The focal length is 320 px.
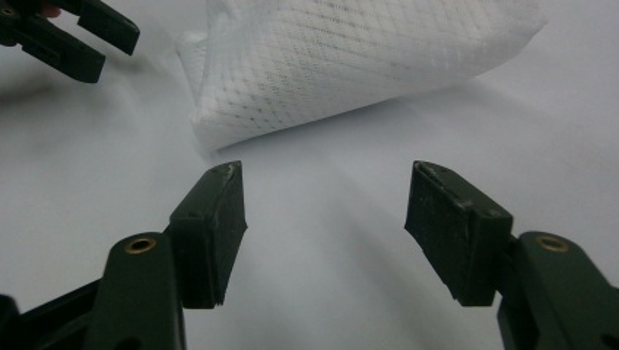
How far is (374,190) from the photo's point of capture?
16.1 centimetres

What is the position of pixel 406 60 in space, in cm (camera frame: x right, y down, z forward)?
(4.8, -5.6, 15.3)

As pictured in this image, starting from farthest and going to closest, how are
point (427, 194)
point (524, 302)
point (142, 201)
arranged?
1. point (142, 201)
2. point (427, 194)
3. point (524, 302)

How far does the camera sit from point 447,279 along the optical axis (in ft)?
0.268

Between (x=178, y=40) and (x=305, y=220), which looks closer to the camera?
(x=305, y=220)

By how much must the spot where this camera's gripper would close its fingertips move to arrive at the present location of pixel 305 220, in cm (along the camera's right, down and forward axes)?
(-1.0, 1.4, 4.7)

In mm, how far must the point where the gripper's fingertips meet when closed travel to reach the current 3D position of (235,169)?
36

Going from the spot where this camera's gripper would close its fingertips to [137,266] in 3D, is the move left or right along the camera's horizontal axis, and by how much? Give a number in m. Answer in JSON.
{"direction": "left", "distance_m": 0.042}

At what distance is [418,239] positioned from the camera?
0.096m

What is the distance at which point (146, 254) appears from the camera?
0.065 meters

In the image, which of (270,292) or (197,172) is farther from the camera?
(197,172)

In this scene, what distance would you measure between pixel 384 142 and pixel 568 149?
0.287 ft

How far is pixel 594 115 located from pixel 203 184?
0.628ft

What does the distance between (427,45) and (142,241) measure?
0.145 metres

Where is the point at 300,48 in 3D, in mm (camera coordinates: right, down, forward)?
(-4, -60, 150)

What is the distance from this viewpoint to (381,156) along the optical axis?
171 millimetres

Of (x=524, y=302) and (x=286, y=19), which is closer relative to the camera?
(x=524, y=302)

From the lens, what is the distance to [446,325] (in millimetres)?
123

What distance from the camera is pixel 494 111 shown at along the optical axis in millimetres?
172

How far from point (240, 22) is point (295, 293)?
5.71 inches

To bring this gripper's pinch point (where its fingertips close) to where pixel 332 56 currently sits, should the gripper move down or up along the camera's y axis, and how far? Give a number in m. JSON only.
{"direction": "up", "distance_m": 0.065}

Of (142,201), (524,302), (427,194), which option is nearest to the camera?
(524,302)

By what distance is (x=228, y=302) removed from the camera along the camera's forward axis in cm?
14.4

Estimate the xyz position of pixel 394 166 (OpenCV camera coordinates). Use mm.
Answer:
(45, -5, 166)

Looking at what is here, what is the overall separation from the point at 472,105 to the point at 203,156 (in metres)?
0.160

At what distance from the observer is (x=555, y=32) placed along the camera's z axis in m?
0.194

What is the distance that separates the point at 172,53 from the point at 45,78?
5.00 inches
